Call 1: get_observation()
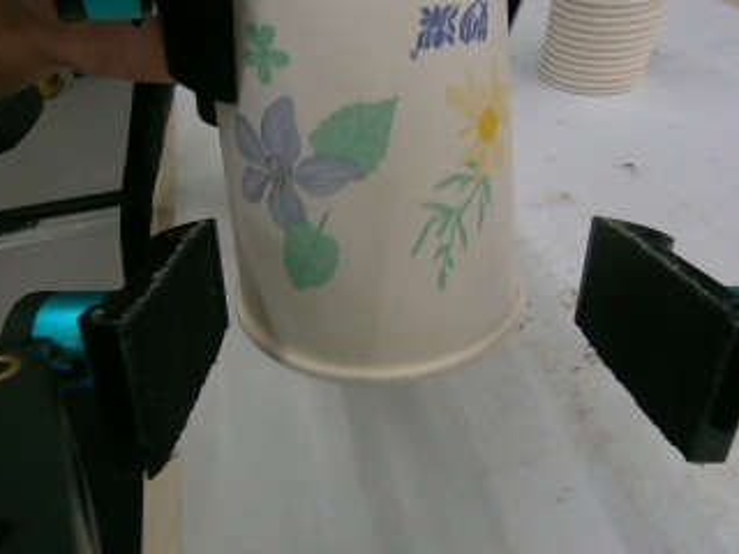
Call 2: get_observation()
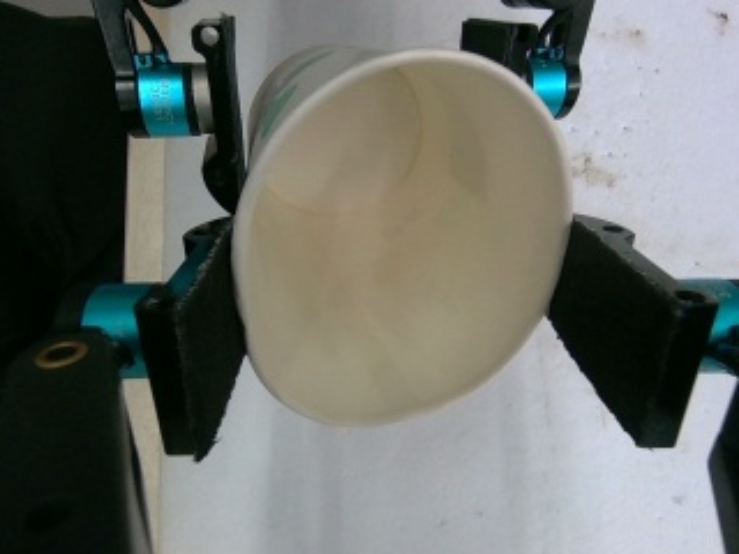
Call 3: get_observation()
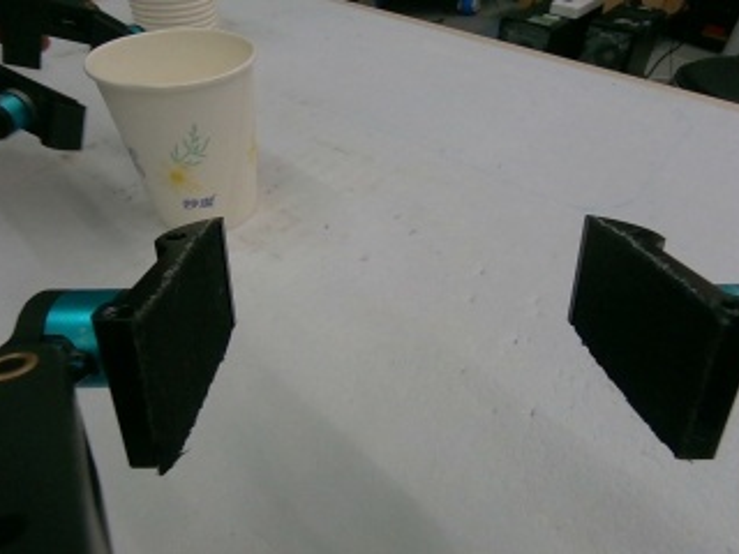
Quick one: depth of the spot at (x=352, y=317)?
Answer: 214 millimeters.
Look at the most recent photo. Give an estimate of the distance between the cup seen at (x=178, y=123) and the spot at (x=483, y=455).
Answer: 175 millimeters.
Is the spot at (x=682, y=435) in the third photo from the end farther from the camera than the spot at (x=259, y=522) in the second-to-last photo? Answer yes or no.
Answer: No.
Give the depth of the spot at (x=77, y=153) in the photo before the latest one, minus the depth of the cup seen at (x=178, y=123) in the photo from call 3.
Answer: 80 millimeters.
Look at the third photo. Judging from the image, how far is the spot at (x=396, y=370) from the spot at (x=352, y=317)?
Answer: 32 millimeters.
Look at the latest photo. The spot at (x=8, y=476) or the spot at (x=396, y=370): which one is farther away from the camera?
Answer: The spot at (x=396, y=370).
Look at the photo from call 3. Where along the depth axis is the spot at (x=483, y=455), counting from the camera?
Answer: 169 millimeters.
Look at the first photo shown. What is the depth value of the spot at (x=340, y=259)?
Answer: 93 millimeters.
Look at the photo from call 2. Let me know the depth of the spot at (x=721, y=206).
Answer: 225 millimeters.
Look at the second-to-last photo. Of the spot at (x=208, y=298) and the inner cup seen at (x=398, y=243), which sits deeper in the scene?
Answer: The inner cup seen at (x=398, y=243).
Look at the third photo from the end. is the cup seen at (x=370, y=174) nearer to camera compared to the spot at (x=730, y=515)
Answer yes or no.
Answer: Yes.
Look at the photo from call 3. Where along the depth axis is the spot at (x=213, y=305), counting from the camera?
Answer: 107 millimeters.
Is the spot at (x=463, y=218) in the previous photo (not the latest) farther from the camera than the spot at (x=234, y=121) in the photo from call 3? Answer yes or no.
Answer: No.
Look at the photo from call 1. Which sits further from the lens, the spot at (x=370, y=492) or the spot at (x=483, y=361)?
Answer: The spot at (x=483, y=361).
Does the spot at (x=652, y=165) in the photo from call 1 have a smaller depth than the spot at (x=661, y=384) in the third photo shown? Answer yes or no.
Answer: No.
